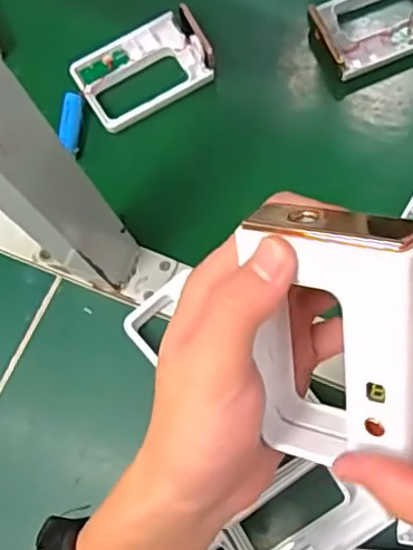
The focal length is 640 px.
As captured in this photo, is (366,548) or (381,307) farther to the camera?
(366,548)

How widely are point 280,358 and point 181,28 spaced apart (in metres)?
0.37

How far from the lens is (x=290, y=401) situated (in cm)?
26.3

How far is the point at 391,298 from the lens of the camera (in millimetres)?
191

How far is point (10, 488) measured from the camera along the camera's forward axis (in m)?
0.47

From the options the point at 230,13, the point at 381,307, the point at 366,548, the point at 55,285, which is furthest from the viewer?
the point at 230,13

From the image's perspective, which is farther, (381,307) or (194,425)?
(194,425)

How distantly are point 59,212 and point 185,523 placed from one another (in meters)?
0.20

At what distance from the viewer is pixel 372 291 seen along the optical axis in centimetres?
19.4

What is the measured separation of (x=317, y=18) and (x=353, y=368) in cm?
38.4

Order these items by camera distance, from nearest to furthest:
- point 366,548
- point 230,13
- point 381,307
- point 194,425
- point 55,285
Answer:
point 381,307 < point 194,425 < point 366,548 < point 55,285 < point 230,13

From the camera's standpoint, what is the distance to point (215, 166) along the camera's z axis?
1.670 ft

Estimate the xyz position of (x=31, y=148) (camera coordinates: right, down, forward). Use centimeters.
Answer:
(-8.1, -5.9, 33.6)

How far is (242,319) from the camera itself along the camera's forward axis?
204 mm

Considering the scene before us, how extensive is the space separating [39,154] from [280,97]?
23.4cm

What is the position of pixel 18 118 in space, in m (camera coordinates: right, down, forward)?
(-0.082, -0.069, 0.320)

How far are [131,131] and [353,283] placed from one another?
36.4cm

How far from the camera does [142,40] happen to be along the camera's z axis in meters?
0.55

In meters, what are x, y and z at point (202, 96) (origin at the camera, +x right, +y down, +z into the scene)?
(0.002, -0.139, 0.528)

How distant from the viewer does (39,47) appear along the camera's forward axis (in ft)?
1.90

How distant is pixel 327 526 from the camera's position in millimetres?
395

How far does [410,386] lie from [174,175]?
33.9 cm
